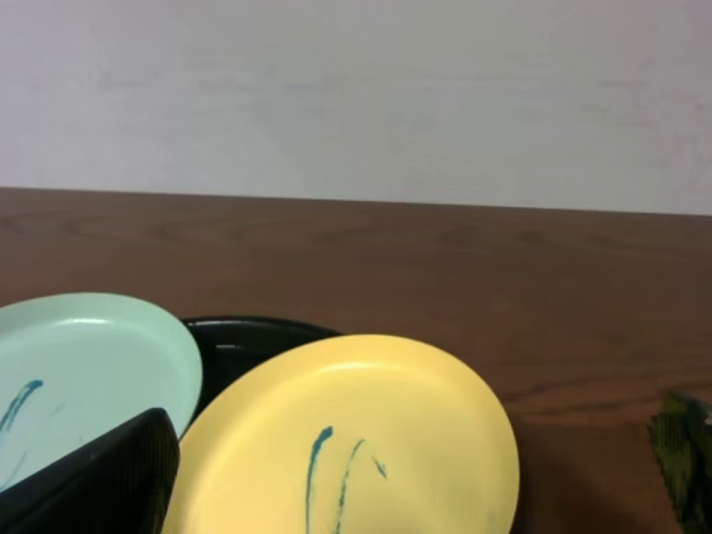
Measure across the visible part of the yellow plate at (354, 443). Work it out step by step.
Actual size ~ 17.8 cm
Opposite edges: (186, 435), (511, 435)
Size in pixels = 511 - 186 = 325 px
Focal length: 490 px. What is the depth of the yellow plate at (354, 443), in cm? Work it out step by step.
Depth = focal length * actual size / size in pixels = 490 * 17.8 / 325 = 26.8 cm
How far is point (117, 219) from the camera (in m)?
0.576
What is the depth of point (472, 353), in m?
0.374
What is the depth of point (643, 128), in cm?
55.1
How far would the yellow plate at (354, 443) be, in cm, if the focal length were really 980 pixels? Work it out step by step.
Depth = focal length * actual size / size in pixels = 980 * 17.8 / 325 = 53.7 cm
